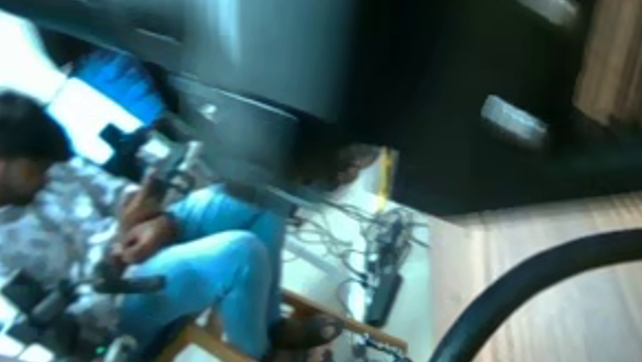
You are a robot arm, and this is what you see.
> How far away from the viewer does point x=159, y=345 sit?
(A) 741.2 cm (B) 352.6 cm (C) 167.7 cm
(C)
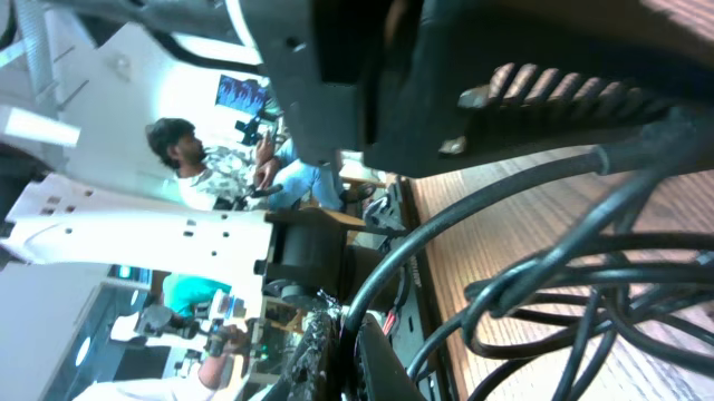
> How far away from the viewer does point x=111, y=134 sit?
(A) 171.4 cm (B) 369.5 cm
(B)
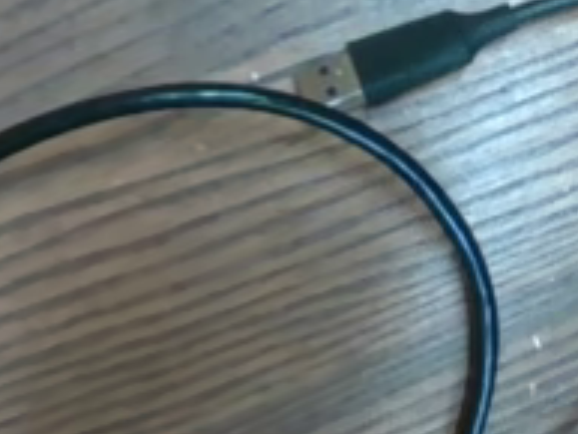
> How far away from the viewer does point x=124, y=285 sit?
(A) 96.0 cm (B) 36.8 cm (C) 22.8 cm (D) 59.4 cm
(C)
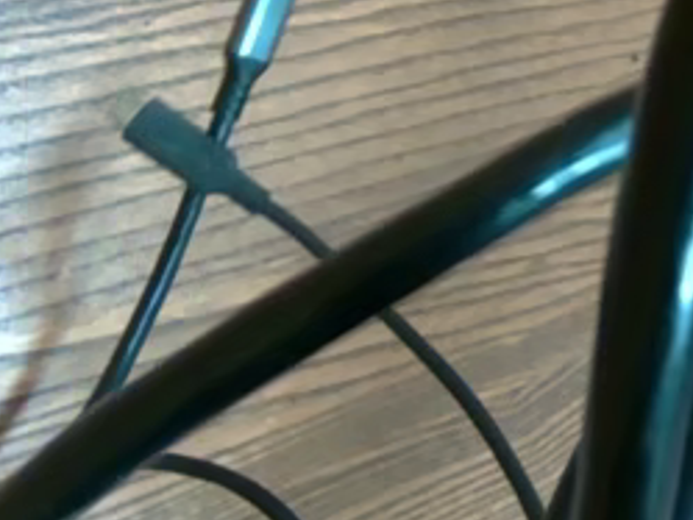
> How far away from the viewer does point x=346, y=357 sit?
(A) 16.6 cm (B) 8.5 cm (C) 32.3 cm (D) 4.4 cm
(C)
